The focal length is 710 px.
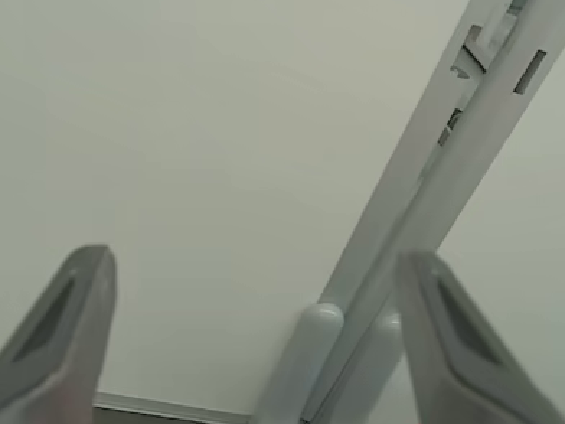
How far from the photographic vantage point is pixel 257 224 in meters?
0.573

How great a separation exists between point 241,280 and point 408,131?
185 millimetres

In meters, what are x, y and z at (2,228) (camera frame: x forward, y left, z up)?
(0.540, 0.220, -0.013)

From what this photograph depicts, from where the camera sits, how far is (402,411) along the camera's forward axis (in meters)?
0.710

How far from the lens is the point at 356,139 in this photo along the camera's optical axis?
54.5cm

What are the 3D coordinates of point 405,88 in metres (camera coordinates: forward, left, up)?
(0.529, -0.090, 0.091)

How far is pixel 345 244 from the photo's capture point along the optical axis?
59.8 centimetres

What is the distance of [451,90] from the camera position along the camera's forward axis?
53.9cm

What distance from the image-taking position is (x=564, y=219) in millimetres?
619

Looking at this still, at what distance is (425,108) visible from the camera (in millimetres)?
543

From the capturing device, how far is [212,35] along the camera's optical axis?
1.579 ft

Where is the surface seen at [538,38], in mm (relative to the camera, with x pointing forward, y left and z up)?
(525, -185, 126)

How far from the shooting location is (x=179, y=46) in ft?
1.582
